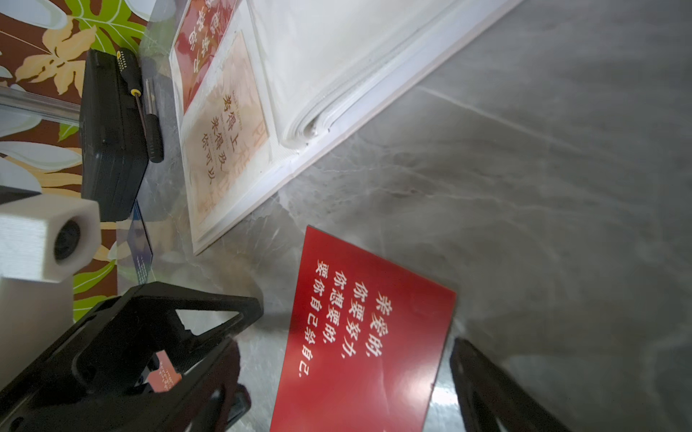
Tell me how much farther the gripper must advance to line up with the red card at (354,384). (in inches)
~0.6 in
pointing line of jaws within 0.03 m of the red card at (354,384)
no
